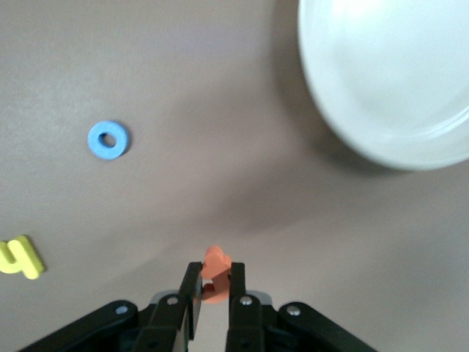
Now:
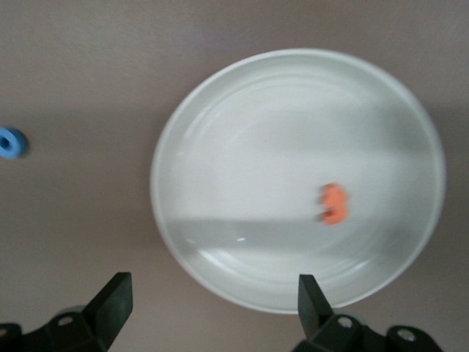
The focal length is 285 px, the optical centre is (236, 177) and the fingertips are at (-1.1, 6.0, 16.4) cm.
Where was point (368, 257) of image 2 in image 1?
out of view
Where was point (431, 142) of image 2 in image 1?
out of view
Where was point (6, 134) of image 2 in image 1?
[107, 127]
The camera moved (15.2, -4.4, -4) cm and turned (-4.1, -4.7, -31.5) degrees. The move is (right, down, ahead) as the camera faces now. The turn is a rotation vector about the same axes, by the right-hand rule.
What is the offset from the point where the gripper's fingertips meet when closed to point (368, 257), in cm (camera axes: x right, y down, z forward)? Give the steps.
Same point in image 1: out of view, so can't triangulate
Estimated depth ≈ 21.9 cm
Right of the camera = (x - centre x) * depth / focal length = (368 - 236) * 21.9 / 285 = 10.1 cm
Down from the camera = (y - centre y) * depth / focal length = (257 - 177) * 21.9 / 285 = 6.1 cm
Offset = (right, down, depth) - fingertips = (10.1, 6.1, 21.9) - (-1.1, 6.0, 16.4) = (11.2, 0.1, 5.5) cm
Between the fingers? no
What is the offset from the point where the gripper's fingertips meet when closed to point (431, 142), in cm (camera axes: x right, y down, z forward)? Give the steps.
Same point in image 1: out of view, so can't triangulate
Estimated depth ≈ 17.4 cm
Right of the camera ≈ 12.1 cm
Down from the camera ≈ -2.1 cm
Offset = (right, down, depth) - fingertips = (12.1, -2.1, 17.4) - (-1.1, 6.0, 16.4) = (13.2, -8.1, 1.0) cm
Between the fingers? no
